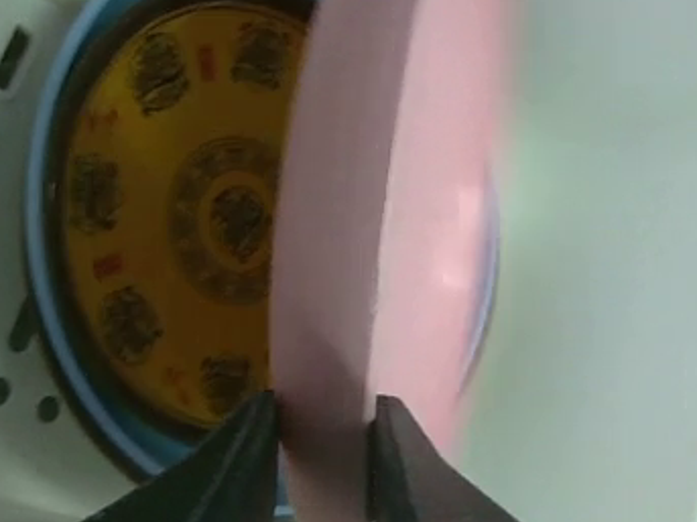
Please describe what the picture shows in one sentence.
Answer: A gripper with dark fingers holds a smooth pink object in front of a round, blue-rimmed item that has a yellow surface with dark circular patterns and small red marks.
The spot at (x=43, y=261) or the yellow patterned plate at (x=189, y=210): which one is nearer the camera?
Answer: the spot at (x=43, y=261)
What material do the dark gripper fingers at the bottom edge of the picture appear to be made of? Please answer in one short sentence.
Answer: They appear to be made of black plastic or rubber.
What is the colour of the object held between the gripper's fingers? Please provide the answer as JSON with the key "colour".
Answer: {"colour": "pink"}
